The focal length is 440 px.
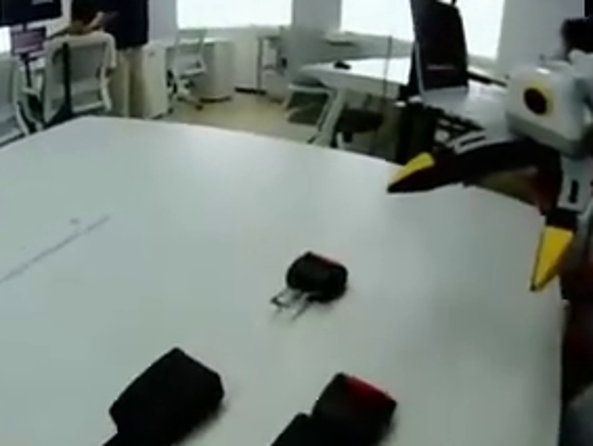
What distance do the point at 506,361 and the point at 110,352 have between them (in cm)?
35.0

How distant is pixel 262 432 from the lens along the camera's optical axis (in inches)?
10.99

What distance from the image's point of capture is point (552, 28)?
3150 mm

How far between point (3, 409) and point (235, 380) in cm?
19.2

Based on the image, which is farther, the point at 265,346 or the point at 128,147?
the point at 128,147

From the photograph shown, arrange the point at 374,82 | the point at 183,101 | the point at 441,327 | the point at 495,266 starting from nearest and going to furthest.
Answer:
1. the point at 441,327
2. the point at 495,266
3. the point at 374,82
4. the point at 183,101

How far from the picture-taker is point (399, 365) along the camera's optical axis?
0.345 metres

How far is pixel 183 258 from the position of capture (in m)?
0.474

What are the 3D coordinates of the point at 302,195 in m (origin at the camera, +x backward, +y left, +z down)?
(-0.641, -0.009, -0.040)

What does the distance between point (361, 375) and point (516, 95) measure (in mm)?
264

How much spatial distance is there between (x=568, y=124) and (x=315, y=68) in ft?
6.491

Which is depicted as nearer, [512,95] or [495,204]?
[512,95]

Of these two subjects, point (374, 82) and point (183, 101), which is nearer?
point (374, 82)

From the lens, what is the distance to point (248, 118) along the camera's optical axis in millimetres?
3645

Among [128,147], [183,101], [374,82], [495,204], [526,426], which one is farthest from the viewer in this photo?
[183,101]

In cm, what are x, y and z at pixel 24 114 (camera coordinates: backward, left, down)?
(-222.9, 158.7, -71.6)

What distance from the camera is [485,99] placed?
1.004 metres

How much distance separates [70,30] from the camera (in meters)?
2.458

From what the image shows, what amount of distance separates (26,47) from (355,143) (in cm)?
272.6

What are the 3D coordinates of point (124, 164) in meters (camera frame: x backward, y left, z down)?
(-0.748, 0.303, -0.113)

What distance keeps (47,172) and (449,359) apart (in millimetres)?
726

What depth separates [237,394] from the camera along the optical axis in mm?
308

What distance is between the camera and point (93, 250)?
480 millimetres
